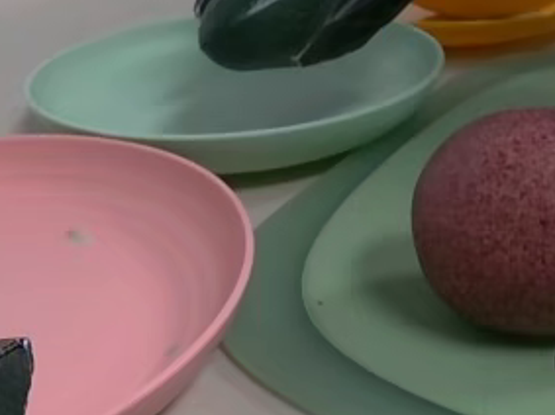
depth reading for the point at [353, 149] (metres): 0.312
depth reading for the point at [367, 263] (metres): 0.237
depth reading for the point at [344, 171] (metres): 0.296
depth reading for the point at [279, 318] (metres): 0.215
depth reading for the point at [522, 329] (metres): 0.191
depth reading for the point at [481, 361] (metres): 0.193
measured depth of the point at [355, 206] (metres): 0.269
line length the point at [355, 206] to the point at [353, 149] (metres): 0.048
